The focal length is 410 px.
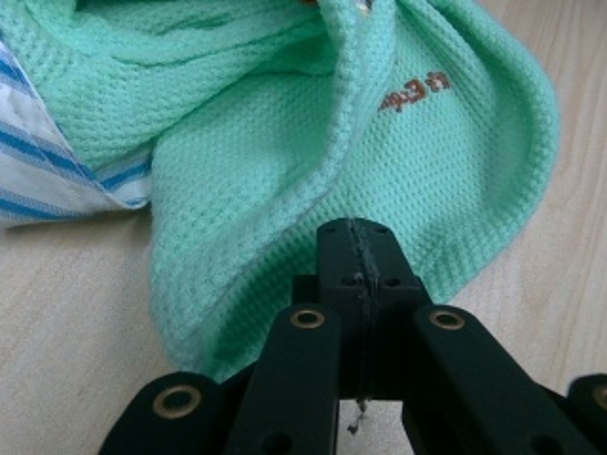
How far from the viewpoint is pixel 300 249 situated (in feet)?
0.313

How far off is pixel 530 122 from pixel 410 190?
0.190 feet

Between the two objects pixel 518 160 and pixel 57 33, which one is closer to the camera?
pixel 57 33

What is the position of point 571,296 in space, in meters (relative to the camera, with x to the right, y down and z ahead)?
(0.085, 0.022, 0.127)

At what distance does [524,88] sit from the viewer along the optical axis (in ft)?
0.447

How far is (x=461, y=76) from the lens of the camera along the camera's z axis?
14.0 cm

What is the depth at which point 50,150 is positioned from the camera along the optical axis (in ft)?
0.295

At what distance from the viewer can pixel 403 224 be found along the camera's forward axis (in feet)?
0.346

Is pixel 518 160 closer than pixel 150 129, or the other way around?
pixel 150 129

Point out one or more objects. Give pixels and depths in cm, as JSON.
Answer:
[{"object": "green fabric", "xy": [293, 124], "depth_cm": 10.0}]

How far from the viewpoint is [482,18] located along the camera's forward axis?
138mm

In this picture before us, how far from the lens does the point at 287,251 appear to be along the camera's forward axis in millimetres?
95

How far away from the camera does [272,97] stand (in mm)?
102

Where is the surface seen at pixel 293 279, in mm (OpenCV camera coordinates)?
(-2, 11, 85)

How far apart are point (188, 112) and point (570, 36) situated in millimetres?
165

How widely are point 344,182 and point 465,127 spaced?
60mm

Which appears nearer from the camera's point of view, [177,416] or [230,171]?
[177,416]

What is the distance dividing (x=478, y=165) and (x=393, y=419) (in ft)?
0.280
